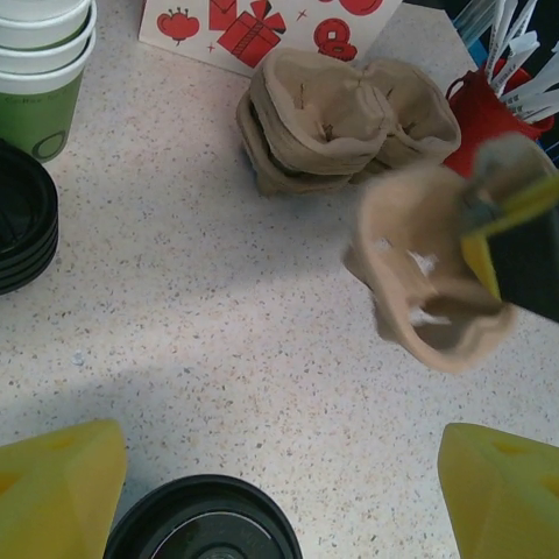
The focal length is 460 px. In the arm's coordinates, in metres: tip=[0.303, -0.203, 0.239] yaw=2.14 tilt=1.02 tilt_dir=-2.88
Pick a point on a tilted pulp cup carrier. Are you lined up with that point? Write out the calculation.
Tilted pulp cup carrier: at (420, 292)
Where the gripper would land if lowered vertically: (156, 477)
Error right in the picture ≈ 0.137 m
Error up in the picture ≈ 0.102 m
Picture right, in the arm's axes = (cos(yaw), sin(yaw)) = (cos(2.14), sin(2.14)) = (-0.539, 0.842)
Picture up, in the arm's axes = (-sin(yaw), cos(yaw)) = (-0.842, -0.539)
Move = error right · picture right + error up · picture up = 0.137 · (-0.539, 0.842) + 0.102 · (-0.842, -0.539) = (-0.160, 0.060) m
New position = tip + move = (0.303, -0.203) + (-0.160, 0.060) = (0.143, -0.143) m
Length of the move = √((-0.160)² + 0.060²) = 0.171 m
Lined up (within 0.02 m)? 0.171 ≥ 0.02, so no
